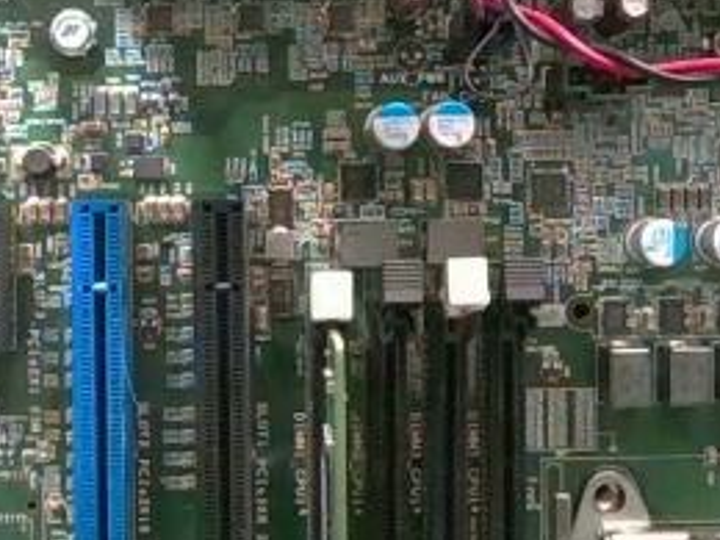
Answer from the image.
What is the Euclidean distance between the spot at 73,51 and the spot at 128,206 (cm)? 2.9
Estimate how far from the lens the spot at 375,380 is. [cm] 19.2
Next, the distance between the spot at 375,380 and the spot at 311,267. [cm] 2.3
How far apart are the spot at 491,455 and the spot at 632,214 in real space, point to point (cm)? 5.0
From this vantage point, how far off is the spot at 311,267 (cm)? 19.3
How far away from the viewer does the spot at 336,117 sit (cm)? 19.2
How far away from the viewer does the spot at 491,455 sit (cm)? 19.4
